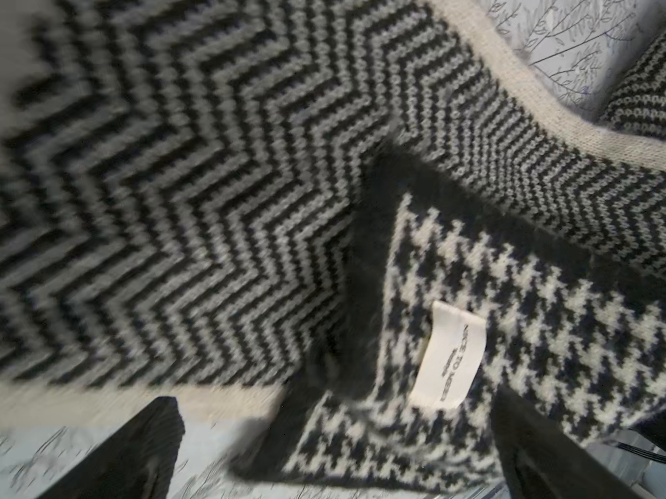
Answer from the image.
The white label at (447, 358) closer than 20 cm to the fingertips? Return a boolean.
=> true
